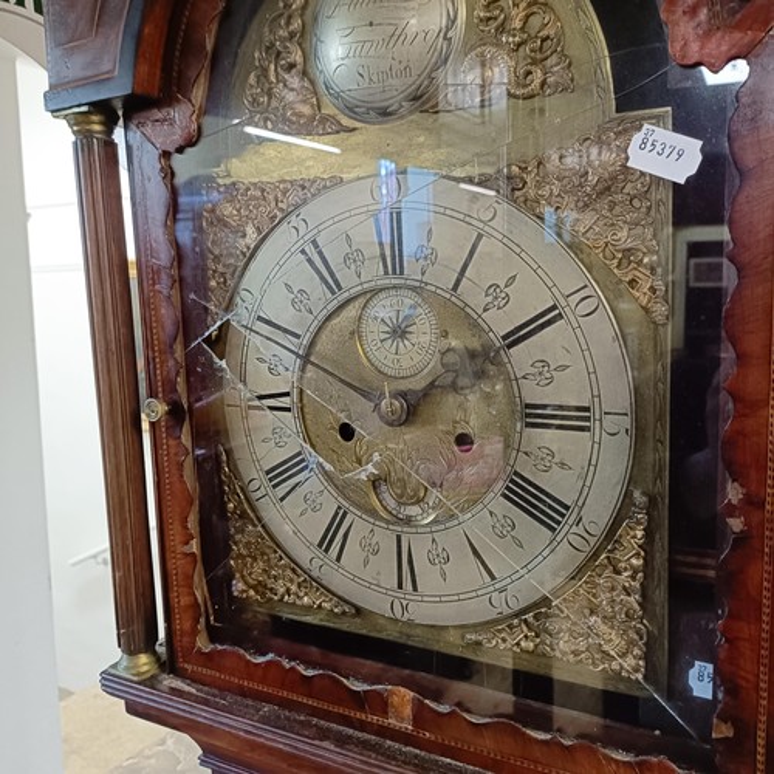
Looking at the clock hand at x=316, y=366 and the white auction label at x=664, y=154, the camera sits closer to the white auction label.
In this photo, of the surface at x=619, y=514 and the turned wooden column at x=118, y=384, the more distant one is the turned wooden column at x=118, y=384.
The brass clock dial at x=429, y=401 sits 27.4 in from the camera.
In terms of distance to the camera, between the ornate spandrel at x=601, y=206 and the surface at x=214, y=423 the larger belongs to the surface at x=214, y=423.
